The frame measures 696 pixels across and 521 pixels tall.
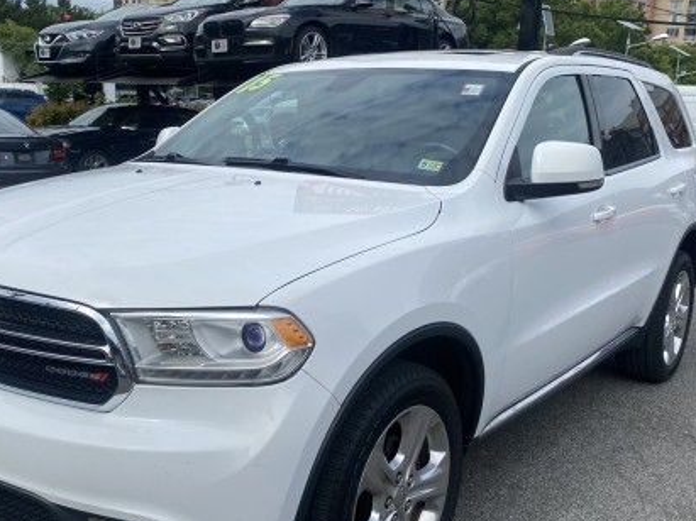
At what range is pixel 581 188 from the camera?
11.2 ft

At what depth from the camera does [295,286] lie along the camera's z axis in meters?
2.33

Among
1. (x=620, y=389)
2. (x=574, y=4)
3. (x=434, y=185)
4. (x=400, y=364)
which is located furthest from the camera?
(x=574, y=4)

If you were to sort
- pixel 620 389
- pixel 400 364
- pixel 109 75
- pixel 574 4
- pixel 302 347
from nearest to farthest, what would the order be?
pixel 302 347 < pixel 400 364 < pixel 620 389 < pixel 109 75 < pixel 574 4

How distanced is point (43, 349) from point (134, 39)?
11692mm

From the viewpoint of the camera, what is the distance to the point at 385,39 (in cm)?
1287

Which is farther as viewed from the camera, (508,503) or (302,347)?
(508,503)

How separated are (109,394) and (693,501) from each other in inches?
105

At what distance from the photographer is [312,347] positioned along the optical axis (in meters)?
2.31

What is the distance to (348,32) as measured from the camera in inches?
485

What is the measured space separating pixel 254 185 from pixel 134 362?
1217 mm

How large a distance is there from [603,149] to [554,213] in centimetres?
91

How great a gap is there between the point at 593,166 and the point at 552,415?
185 cm

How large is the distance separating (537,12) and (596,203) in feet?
37.5

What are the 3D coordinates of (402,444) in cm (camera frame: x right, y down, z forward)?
(17, 56, 280)

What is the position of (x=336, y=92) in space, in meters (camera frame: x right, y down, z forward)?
(-0.05, -0.73, 3.99)

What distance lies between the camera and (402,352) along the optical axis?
268 centimetres

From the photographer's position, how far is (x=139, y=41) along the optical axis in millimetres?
13162

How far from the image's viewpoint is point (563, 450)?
4.33 m

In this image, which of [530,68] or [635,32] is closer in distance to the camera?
[530,68]

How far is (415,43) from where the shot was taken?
13.4m

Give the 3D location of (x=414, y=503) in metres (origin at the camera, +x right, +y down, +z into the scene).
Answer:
(0.21, 0.77, 2.90)

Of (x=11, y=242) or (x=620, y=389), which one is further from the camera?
(x=620, y=389)
